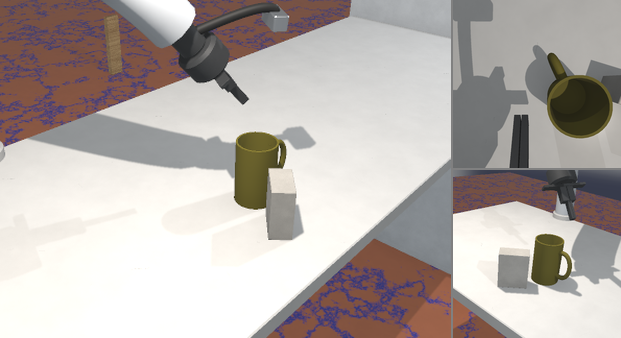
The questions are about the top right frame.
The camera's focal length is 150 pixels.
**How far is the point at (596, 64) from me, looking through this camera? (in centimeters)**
About 26.0 cm.

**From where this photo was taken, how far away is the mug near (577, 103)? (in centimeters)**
That's 26.0 cm.

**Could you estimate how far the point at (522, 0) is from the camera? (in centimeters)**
Roughly 26.4 cm from the viewpoint.

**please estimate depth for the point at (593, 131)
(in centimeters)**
About 16.4 cm from the camera.

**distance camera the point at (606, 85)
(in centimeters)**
It's 23.3 cm away.

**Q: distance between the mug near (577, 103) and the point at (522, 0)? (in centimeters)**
About 19.7 cm apart.

